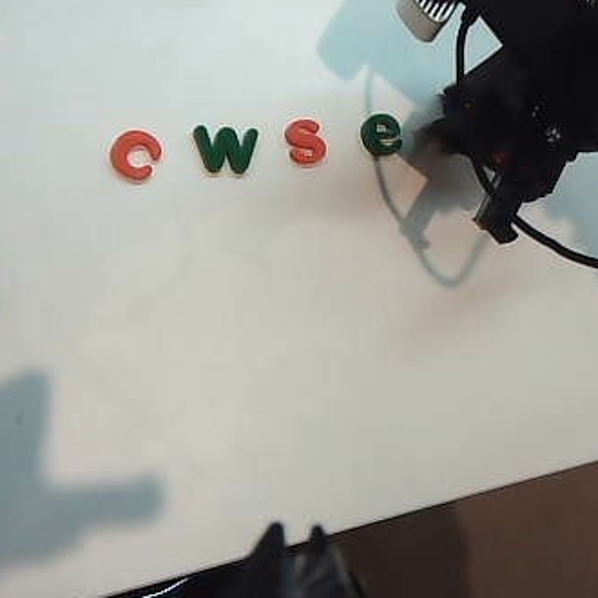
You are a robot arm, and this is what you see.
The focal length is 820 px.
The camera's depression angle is 72 deg.
